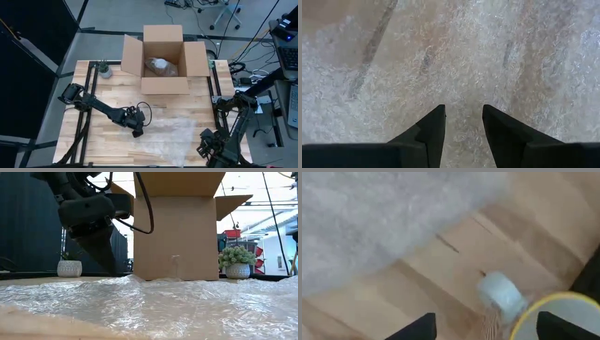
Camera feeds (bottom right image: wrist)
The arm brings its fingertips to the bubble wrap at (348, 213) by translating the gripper 129 mm left, 42 mm up and 136 mm forward.
